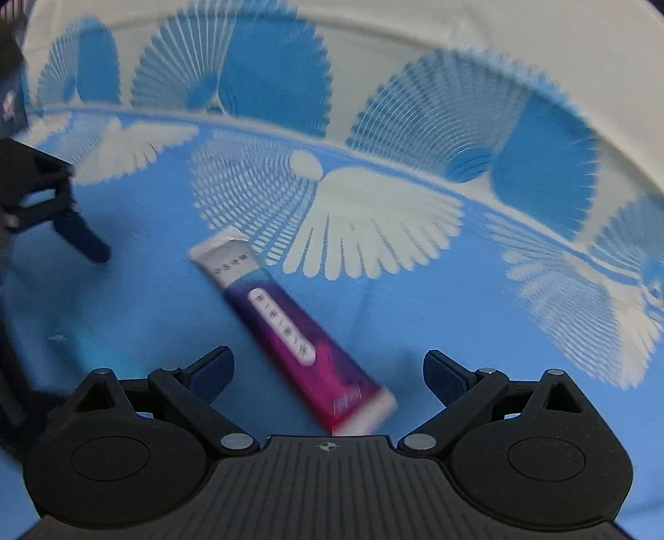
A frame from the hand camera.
> whether the surface at (274, 74) is farther from the viewer than the surface at (273, 311)
Reply YES or NO.
YES.
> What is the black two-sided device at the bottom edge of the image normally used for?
It is normally used for grasping and holding objects.
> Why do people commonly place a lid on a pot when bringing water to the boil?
A lid retains heat, so the water boils more quickly.
> For this image, determine the depth of the surface at (356, 219). Reply in plain English.
I'd say 23.9 cm.
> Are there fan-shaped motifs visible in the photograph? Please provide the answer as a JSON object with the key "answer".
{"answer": "yes"}
> As seen in the photo, which lies farther from the camera: the surface at (471, 425) or the cloth at pixel (415, 316)? Reply in plain English.
I'd go with the cloth at pixel (415, 316).
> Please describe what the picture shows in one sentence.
A slender purple and pink object with pale ends lies on a blue and white patterned surface, with black mechanical jaws in the foreground.
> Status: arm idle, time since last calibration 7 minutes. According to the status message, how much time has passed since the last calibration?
7 minutes
